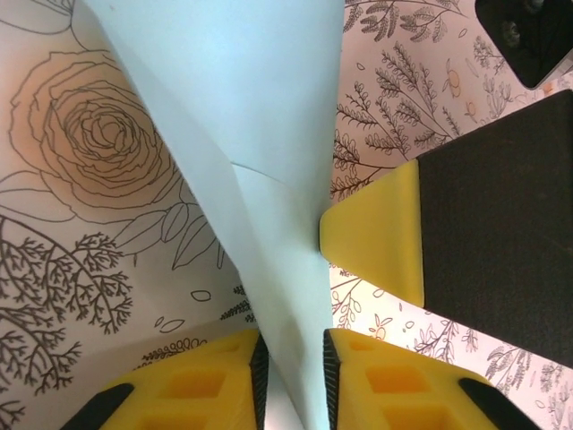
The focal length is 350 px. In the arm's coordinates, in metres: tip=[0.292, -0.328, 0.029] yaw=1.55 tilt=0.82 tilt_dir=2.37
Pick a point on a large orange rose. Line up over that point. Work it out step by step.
Large orange rose: at (82, 129)
Going straight down, the gripper lands at: (283, 339)
Error right in the image ≈ -0.052 m
Error up in the image ≈ 0.053 m
Image right, in the arm's axes = (cos(yaw), sin(yaw)) = (cos(1.55), sin(1.55)) = (0.021, 1.000)
Image up, in the arm's axes = (-sin(yaw), cos(yaw)) = (-1.000, 0.021)
Move = error right · image right + error up · image up = -0.052 · (0.021, 1.000) + 0.053 · (-1.000, 0.021) = (-0.054, -0.051) m
Target = tip + move = (0.292, -0.328) + (-0.054, -0.051) = (0.238, -0.379) m
Length of the move = √((-0.054)² + (-0.051)²) = 0.074 m
Lined up already (within 0.02 m)? 0.074 ≥ 0.02, so no
